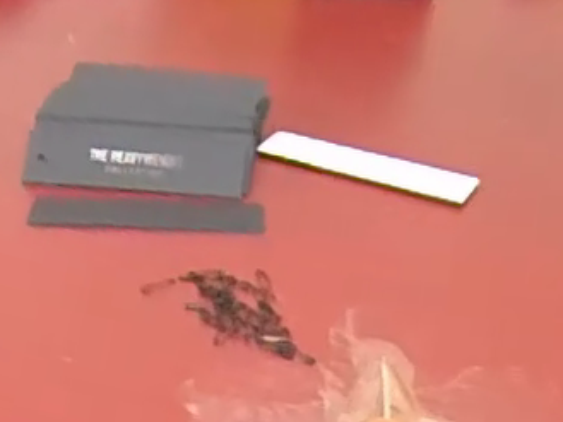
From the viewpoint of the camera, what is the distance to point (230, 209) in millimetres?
545

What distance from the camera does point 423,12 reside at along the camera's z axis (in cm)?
98.6

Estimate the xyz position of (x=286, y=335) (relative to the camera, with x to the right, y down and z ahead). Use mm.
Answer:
(2, 56, 449)

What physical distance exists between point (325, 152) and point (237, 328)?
19.3 centimetres

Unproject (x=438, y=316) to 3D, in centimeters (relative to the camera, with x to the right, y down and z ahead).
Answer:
(7.3, 5.0, 47.5)

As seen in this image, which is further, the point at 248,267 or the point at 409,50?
the point at 409,50

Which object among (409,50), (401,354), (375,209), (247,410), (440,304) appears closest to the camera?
(247,410)

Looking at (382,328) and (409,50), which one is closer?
(382,328)

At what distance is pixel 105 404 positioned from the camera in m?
0.399

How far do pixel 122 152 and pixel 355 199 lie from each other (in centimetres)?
13.6

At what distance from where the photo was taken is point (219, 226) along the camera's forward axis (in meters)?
0.536

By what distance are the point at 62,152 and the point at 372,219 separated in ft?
0.592

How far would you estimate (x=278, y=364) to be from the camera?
1.410ft

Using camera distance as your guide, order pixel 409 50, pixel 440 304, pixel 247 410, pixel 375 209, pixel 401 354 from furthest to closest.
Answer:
1. pixel 409 50
2. pixel 375 209
3. pixel 440 304
4. pixel 401 354
5. pixel 247 410

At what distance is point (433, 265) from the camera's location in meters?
0.525

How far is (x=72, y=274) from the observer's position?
48.0 centimetres

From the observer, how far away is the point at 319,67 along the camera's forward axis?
1052 millimetres

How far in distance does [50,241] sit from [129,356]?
10.4cm

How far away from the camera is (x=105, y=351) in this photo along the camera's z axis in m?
0.429

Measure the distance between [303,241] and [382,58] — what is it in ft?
1.760

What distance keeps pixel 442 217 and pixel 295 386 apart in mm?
196

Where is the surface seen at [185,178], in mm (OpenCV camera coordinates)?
(-54, -18, 566)

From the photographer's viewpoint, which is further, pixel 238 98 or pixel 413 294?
pixel 238 98
